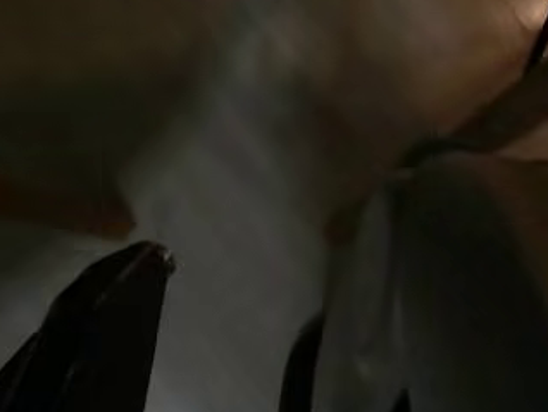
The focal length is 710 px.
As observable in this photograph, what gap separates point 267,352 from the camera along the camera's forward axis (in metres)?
0.544

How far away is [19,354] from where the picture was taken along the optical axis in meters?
0.084

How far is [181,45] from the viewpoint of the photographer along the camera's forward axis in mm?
568

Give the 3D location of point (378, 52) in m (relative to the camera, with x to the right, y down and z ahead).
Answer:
(0.087, -0.127, 0.575)

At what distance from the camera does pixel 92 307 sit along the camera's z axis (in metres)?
0.086

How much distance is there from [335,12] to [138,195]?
218mm

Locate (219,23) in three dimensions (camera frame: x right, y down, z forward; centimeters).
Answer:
(-4.3, -14.8, 57.2)

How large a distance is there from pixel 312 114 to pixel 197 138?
94 millimetres

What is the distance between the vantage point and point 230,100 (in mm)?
564

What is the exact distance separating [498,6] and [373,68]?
0.126 meters

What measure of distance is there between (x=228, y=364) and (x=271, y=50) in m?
0.251

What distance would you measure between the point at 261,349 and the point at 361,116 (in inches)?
7.93

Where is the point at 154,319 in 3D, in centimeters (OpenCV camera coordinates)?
(-1.7, 1.7, 10.5)

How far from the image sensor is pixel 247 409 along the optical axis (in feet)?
1.773

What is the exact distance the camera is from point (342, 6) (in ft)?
1.898

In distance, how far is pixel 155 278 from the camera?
104 millimetres

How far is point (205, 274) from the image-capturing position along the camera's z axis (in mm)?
550
